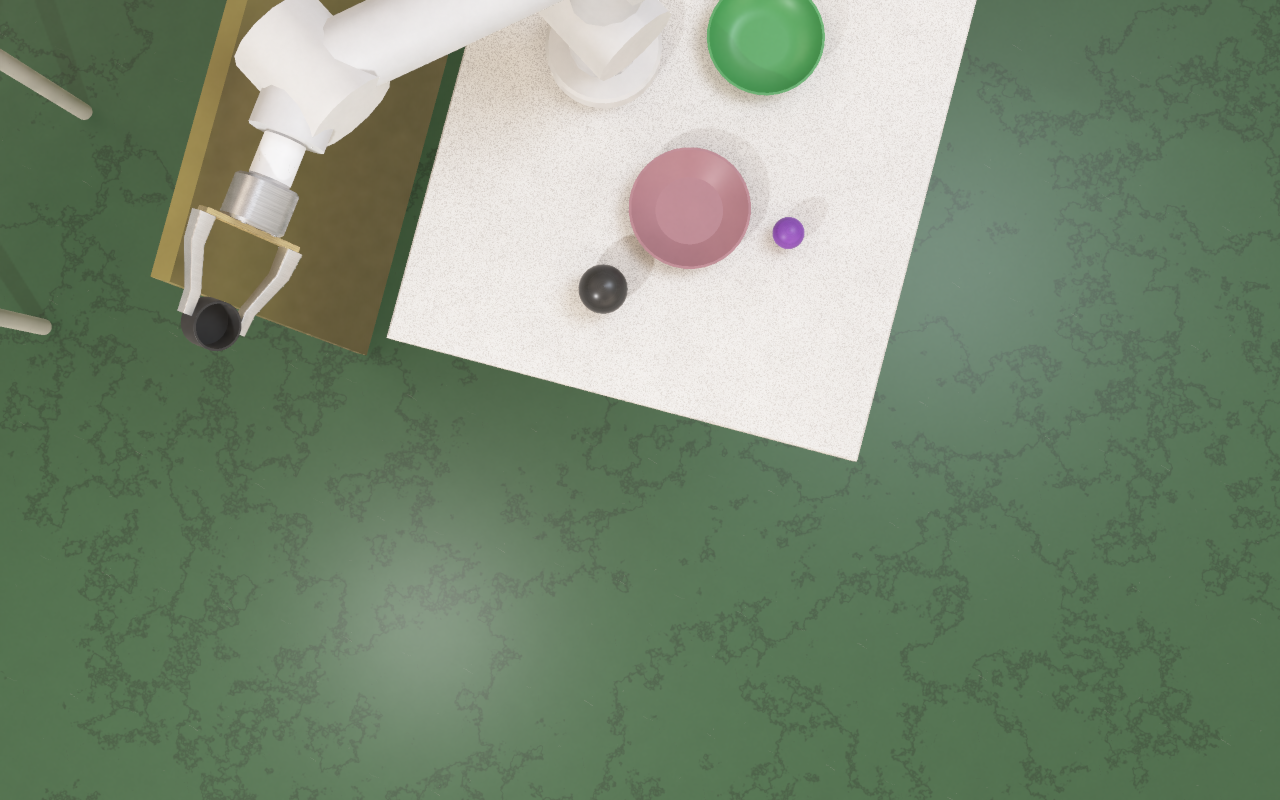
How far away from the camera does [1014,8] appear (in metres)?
2.756

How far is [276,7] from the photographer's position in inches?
59.39

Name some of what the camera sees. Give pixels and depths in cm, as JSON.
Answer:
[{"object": "ball", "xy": [788, 233], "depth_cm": 180.8}, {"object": "plate", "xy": [689, 208], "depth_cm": 184.2}]

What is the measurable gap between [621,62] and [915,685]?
1.421 m

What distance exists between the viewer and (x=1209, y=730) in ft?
8.890

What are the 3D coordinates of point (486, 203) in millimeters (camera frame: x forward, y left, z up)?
(1847, 179, 229)

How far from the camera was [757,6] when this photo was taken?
184.9 centimetres

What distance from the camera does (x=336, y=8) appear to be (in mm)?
1950

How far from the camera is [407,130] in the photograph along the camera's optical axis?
257.6 centimetres

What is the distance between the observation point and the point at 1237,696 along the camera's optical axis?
8.896ft

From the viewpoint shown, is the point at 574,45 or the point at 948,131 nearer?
the point at 574,45

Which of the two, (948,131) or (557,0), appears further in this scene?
(948,131)

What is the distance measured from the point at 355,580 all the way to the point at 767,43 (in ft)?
4.268

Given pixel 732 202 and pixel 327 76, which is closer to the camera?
pixel 327 76

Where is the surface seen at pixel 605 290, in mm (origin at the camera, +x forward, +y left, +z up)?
(1786, 39, 123)

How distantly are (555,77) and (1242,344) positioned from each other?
1.484 metres

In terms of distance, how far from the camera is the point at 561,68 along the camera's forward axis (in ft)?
5.962

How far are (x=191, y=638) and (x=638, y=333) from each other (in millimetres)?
1262
